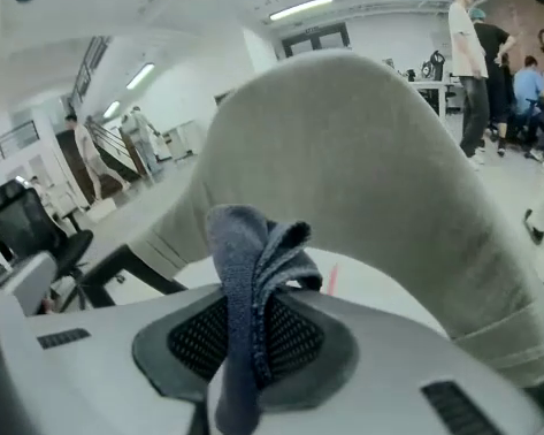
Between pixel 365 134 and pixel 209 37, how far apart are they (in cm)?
394.5

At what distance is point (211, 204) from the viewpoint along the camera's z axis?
28.2cm

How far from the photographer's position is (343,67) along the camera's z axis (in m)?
0.132

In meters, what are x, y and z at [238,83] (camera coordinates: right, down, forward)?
(-0.564, -2.455, 2.571)

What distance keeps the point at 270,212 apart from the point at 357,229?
4.99 inches

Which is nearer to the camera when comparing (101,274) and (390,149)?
(390,149)

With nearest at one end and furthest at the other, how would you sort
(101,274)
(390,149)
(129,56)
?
(390,149) < (101,274) < (129,56)

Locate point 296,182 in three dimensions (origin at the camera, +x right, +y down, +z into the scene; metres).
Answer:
(0.033, -0.047, 0.229)

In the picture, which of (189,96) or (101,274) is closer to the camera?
(101,274)

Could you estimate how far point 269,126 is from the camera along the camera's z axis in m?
0.210

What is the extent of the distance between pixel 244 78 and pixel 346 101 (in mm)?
3371

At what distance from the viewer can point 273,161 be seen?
231mm

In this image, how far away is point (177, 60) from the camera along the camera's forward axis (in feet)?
8.073

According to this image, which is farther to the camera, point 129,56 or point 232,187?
point 129,56

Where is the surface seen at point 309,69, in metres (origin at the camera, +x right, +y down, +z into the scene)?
(0.046, -0.159, 0.149)

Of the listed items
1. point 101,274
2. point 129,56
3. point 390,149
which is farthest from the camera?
point 129,56

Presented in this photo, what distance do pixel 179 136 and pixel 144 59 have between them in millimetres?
2066

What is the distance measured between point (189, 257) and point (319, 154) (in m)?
0.289

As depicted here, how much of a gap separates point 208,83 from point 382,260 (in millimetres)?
3926

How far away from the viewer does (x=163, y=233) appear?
0.267m

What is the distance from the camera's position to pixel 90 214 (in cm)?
141.9

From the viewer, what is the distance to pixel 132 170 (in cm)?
326.1

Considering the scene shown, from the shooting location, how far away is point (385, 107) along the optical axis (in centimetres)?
13.1
